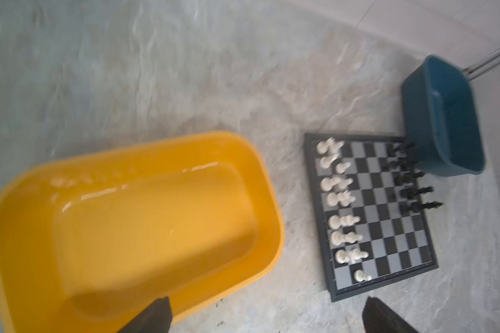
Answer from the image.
How far is the yellow tray near (118, 228) from the end effector fingertips? Answer in a sentence.
The Euclidean distance from the gripper fingertips to the yellow tray near (118, 228) is 0.229 metres.
How far is the white pawn near (360, 276) from the end effector fingertips? Answer in a sentence.
The Euclidean distance from the gripper fingertips to the white pawn near (360, 276) is 0.278 metres.
How far is the board near (395, 241) from the end effector fingertips? Answer in a sentence.
The Euclidean distance from the gripper fingertips to the board near (395, 241) is 0.358 metres.
